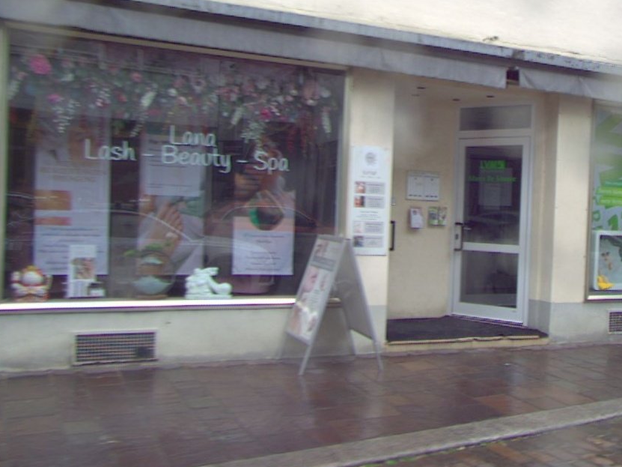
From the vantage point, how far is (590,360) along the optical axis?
785cm

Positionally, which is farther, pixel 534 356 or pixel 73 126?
pixel 534 356

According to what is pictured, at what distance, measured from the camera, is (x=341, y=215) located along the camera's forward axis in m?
6.99

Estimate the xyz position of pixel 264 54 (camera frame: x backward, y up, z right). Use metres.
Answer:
(-6.66, 1.53, -0.40)

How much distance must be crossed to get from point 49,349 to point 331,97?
127 inches

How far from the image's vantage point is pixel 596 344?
25.8 feet

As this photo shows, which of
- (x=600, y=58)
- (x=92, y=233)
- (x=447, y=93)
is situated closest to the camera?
(x=92, y=233)

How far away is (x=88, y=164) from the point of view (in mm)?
6879

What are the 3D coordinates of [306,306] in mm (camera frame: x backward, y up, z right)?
(-6444, -607, -24)

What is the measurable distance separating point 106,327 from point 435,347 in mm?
3104

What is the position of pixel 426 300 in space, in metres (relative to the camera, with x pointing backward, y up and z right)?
(-8.74, -0.77, 1.39)

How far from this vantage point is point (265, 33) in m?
6.47

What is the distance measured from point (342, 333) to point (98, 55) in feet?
10.5

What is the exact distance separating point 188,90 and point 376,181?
1.87 metres

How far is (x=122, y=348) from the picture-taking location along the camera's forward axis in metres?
6.57

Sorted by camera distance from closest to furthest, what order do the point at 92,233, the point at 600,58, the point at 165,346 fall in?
the point at 165,346, the point at 92,233, the point at 600,58

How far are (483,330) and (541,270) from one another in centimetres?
99

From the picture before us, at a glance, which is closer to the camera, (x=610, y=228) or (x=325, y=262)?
(x=325, y=262)

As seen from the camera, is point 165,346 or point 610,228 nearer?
point 165,346

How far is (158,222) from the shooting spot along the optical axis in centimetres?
715

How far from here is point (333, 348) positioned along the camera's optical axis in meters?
7.03

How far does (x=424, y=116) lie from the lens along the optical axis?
864 centimetres

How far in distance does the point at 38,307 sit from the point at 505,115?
6.41m
